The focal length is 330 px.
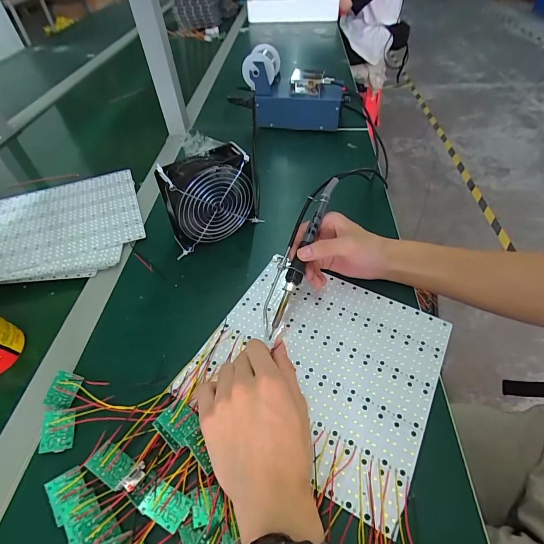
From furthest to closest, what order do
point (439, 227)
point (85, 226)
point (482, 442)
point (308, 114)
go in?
1. point (439, 227)
2. point (308, 114)
3. point (85, 226)
4. point (482, 442)

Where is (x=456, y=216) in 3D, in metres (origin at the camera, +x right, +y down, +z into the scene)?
(0.994, -0.301, 1.757)

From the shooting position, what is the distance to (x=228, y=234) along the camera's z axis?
479 millimetres

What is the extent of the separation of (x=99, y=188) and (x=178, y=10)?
1.16 meters

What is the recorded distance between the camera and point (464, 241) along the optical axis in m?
1.68

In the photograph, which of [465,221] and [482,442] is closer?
[482,442]

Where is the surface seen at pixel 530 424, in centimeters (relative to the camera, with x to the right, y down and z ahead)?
(35.7, 21.0, 44.9)

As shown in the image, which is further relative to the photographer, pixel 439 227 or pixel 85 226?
pixel 439 227

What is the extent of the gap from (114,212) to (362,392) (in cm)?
46.5

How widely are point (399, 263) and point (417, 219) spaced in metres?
1.53

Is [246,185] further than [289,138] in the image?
No

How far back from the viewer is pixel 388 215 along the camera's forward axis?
2.032 ft

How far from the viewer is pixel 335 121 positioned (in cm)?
69.3

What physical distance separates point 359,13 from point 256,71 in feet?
7.29

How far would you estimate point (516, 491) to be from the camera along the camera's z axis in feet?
1.28

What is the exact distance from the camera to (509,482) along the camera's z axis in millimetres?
397

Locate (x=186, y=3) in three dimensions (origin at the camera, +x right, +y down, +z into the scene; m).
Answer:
(-0.342, -1.067, 1.295)

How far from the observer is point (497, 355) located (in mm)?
1154

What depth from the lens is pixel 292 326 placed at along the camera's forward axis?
0.39 m

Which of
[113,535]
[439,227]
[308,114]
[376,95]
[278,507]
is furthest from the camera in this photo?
[376,95]

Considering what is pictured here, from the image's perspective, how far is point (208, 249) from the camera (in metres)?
0.47

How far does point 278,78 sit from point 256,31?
0.79 metres

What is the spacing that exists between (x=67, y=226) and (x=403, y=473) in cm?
55.6
